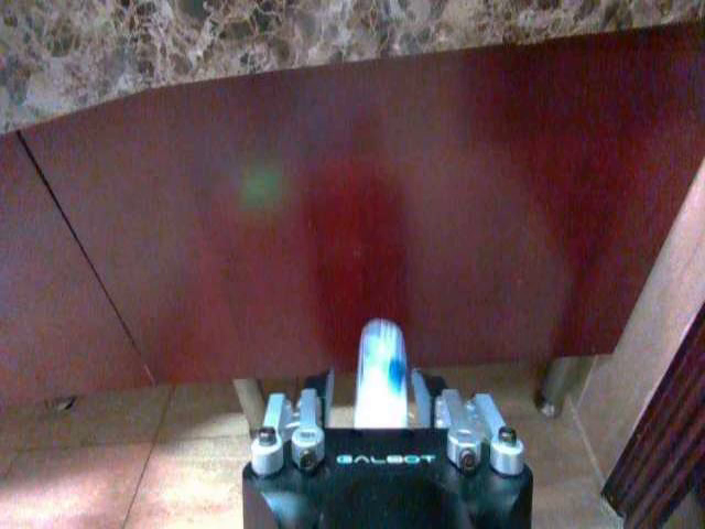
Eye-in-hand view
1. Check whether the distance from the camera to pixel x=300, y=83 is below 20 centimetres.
No
